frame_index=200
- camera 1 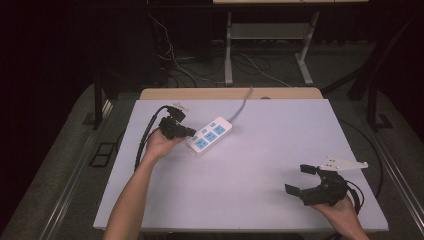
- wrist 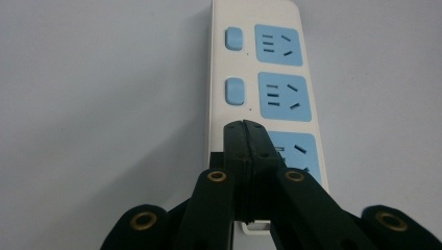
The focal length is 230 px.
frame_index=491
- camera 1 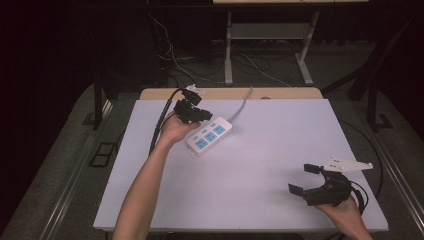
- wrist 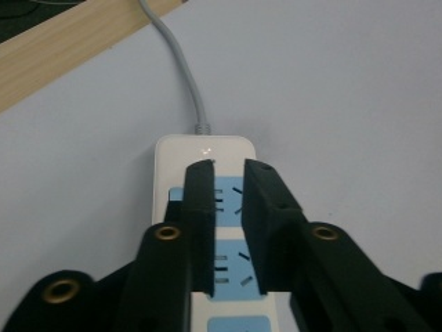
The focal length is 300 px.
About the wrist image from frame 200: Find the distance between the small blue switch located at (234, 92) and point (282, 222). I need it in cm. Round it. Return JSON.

{"result_cm": 9}

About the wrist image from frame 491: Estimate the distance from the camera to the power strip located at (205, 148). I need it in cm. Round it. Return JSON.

{"result_cm": 21}

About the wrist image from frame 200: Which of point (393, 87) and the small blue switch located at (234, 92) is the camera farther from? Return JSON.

{"result": "point (393, 87)"}

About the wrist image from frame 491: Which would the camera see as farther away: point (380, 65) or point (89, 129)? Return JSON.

{"result": "point (380, 65)"}

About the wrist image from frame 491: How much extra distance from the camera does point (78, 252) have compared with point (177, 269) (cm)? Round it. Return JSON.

{"result_cm": 13}

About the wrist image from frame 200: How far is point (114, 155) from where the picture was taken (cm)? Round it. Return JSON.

{"result_cm": 15}

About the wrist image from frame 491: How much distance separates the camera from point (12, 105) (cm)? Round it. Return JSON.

{"result_cm": 23}

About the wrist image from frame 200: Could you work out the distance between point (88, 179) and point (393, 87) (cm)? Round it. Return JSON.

{"result_cm": 26}

